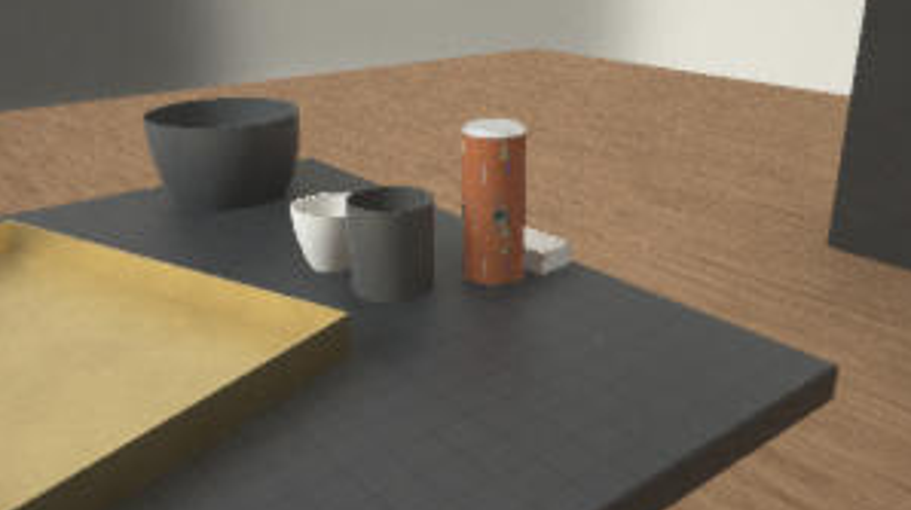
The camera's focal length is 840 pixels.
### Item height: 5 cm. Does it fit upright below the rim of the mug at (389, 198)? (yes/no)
yes

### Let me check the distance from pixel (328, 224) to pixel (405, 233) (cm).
9 cm

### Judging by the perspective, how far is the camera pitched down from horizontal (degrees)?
21°

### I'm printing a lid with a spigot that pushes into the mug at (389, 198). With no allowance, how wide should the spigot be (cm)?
7 cm

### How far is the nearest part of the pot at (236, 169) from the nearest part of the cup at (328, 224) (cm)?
15 cm

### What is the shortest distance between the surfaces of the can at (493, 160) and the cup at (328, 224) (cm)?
9 cm

